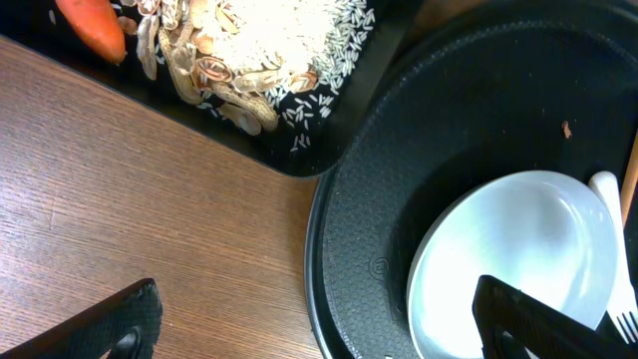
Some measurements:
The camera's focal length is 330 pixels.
How far up or down in the gripper frame must the TCP shift to be aligned with the carrot near (90, 24)?
[A] down: 0.07 m [B] up: 0.07 m
B
does the gripper need to shift left to line up with the carrot near (90, 24)
[A] Yes [B] No
A
Which side of the fingers is the plate near (518, 260) on, and how far over?
[A] left: 0.17 m [B] right: 0.17 m
B
